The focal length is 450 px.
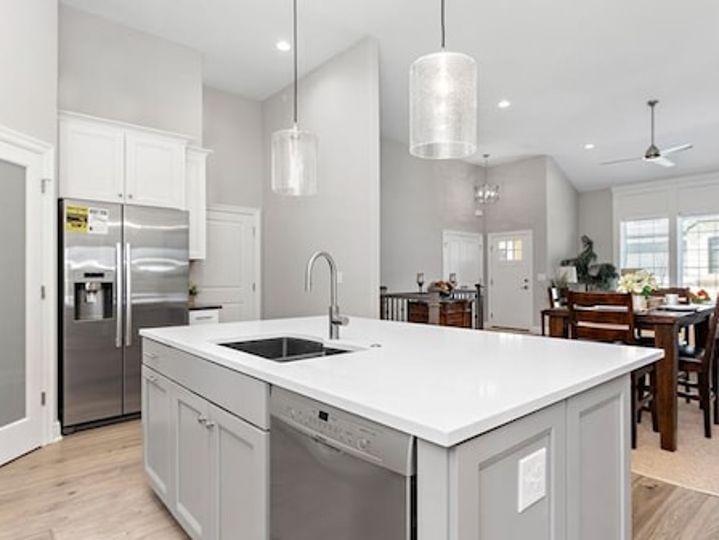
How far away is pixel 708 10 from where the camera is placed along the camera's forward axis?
3605 mm

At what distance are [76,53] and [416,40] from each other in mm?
3032

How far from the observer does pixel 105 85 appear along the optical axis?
4182mm

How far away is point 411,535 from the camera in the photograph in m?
0.90

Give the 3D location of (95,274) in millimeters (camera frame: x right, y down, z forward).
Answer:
(-1971, 36, 3478)

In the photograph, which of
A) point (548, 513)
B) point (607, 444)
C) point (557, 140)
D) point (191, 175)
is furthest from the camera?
point (557, 140)

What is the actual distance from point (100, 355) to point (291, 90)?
11.9 ft

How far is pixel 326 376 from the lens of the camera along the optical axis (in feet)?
4.09

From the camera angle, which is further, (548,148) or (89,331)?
(548,148)

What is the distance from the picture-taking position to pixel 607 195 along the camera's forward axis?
876 cm

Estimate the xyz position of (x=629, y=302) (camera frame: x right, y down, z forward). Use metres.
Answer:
(1.74, 0.21, 2.76)

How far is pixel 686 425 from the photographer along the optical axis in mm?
3188

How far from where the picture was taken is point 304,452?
47.1 inches

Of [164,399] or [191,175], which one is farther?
[191,175]

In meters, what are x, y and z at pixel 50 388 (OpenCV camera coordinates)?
(-2.14, 0.83, 3.22)

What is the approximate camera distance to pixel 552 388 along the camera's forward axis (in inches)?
42.2

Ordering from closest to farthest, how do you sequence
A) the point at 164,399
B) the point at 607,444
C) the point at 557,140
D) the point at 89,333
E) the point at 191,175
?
the point at 607,444 → the point at 164,399 → the point at 89,333 → the point at 191,175 → the point at 557,140

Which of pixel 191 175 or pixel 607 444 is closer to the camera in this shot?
pixel 607 444

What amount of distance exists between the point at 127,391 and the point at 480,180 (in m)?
7.32

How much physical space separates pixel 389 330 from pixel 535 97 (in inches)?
183

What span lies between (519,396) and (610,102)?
5.96m

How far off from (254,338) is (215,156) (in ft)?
12.9

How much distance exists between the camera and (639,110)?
19.1ft
